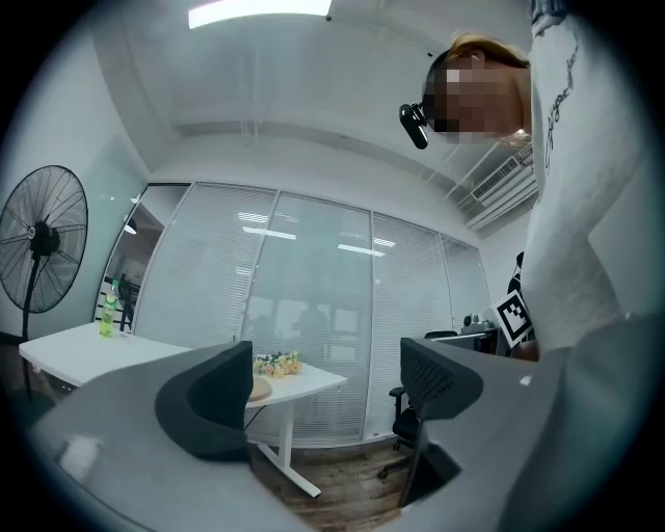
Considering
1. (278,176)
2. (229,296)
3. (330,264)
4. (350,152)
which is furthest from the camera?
(350,152)

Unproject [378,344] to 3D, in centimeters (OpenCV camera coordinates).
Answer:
(39.9, 70.2, 128.2)

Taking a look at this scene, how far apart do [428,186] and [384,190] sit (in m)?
1.108

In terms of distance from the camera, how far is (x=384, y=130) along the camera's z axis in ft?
5.440

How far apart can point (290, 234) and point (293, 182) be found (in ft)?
2.324

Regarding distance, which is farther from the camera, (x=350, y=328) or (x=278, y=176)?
(x=278, y=176)

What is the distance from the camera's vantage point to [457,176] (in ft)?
6.650

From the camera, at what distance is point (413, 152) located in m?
1.859

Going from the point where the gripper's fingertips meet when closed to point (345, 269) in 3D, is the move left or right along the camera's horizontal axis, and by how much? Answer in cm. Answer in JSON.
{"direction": "right", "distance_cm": 10.1}

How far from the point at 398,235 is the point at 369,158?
1.434m

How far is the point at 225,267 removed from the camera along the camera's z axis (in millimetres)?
1202

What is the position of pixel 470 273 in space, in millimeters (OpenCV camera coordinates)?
(2048, 123, 1925)

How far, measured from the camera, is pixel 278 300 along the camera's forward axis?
121.7cm

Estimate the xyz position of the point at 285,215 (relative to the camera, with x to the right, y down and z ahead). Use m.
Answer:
(-0.489, -0.505, 1.504)

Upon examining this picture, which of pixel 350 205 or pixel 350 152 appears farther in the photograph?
pixel 350 152

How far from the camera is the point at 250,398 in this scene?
1.141 feet

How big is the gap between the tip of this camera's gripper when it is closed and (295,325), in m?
1.193

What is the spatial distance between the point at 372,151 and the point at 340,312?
2451 mm

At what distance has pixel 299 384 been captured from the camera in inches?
21.85

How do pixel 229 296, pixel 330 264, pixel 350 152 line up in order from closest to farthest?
pixel 229 296 → pixel 330 264 → pixel 350 152

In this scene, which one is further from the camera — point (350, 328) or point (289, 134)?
point (289, 134)

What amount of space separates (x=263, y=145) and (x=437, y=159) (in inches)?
101.92

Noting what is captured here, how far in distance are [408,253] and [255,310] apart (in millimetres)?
1685

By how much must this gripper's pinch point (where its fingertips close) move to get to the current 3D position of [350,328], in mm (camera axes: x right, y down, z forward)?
(135, 485, 1166)

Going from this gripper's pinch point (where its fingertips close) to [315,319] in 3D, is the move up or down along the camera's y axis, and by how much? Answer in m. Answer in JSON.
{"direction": "down", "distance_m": 0.387}

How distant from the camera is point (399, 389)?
861mm

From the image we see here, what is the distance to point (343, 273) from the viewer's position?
1435mm
